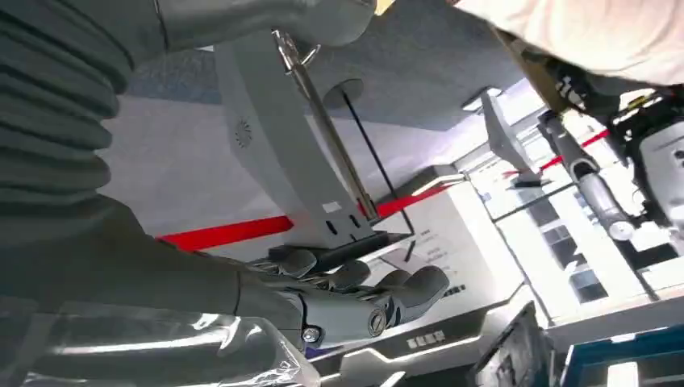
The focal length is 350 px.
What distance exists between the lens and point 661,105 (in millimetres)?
1402

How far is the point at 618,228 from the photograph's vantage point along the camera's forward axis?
1.472m

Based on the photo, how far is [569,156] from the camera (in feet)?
5.266
